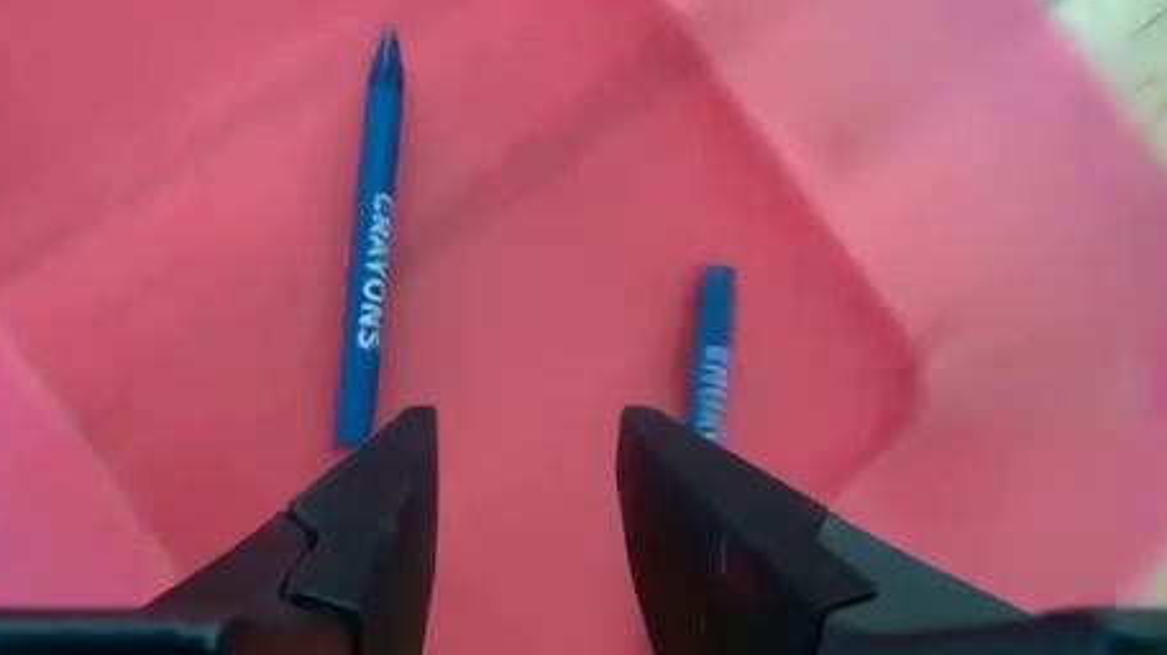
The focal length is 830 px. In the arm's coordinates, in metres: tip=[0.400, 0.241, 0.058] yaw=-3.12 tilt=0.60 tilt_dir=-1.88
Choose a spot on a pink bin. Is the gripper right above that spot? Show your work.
Pink bin: pixel (8, 44)
Going straight down, the gripper lands at: (444, 464)
Offset right in the image ~ -0.093 m
Offset up in the image ~ 0.084 m
Image right, in the arm's axes = (cos(yaw), sin(yaw)) = (cos(-3.12), sin(-3.12)) = (-1.000, -0.022)
Image up, in the arm's axes = (-sin(yaw), cos(yaw)) = (0.022, -1.000)
Move = offset right * image right + offset up * image up = -0.093 * (-1.000, -0.022) + 0.084 * (0.022, -1.000) = (0.095, -0.082) m
Target = tip + move = (0.400, 0.241) + (0.095, -0.082) = (0.495, 0.159) m
Distance to move = sqrt(0.095**2 + (-0.082)**2) = 0.125 m
Lined up (within 0.02 m)? 0.125 >= 0.02, so no
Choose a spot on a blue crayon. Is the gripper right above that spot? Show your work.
Blue crayon: pixel (385, 106)
Going straight down, the gripper lands at: (444, 464)
Offset right in the image ~ -0.015 m
Offset up in the image ~ 0.075 m
Image right, in the arm's axes = (cos(yaw), sin(yaw)) = (cos(-3.12), sin(-3.12)) = (-1.000, -0.022)
Image up, in the arm's axes = (-sin(yaw), cos(yaw)) = (0.022, -1.000)
Move = offset right * image right + offset up * image up = -0.015 * (-1.000, -0.022) + 0.075 * (0.022, -1.000) = (0.017, -0.075) m
Target = tip + move = (0.400, 0.241) + (0.017, -0.075) = (0.417, 0.166) m
Distance to move = sqrt(0.017**2 + (-0.075)**2) = 0.077 m
Lined up (within 0.02 m)? 0.077 >= 0.02, so no
